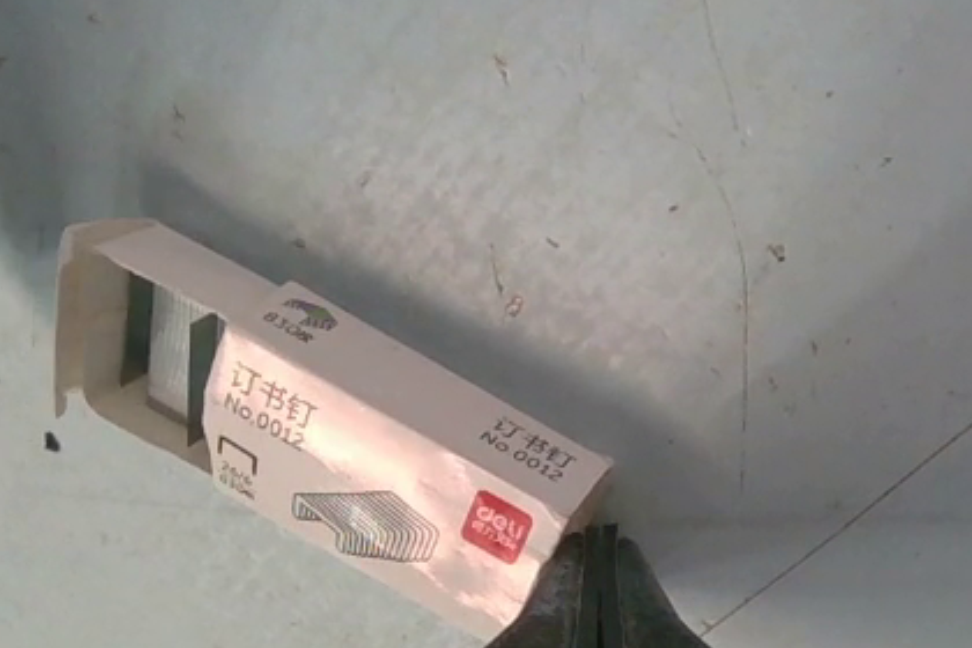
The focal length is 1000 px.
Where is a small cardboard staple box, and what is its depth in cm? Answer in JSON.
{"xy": [373, 452], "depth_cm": 13.4}
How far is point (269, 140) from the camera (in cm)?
13.9
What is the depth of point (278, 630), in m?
0.182
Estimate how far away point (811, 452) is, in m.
0.135
